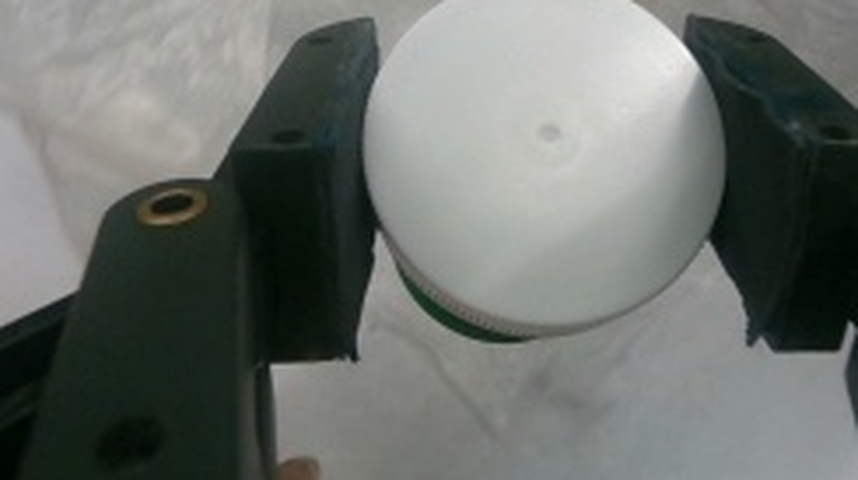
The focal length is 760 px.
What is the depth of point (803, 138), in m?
0.08
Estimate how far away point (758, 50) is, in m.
0.10
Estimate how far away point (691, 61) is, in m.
0.09
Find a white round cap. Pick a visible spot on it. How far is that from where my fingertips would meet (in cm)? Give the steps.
Where the fingertips would meet: at (524, 98), depth: about 10.8 cm
White round cap: at (544, 138), depth: about 8.9 cm
Ahead = object depth - fingertip depth = 8.9 - 10.8 = -1.9 cm
Right of the fingertips: about 0.1 cm
Down from the fingertips: about 0.5 cm
Distance = sqrt(ahead^2 + right^2 + down^2) = sqrt((-1.9)^2 + 0.1^2 + 0.5^2) = 2.0 cm
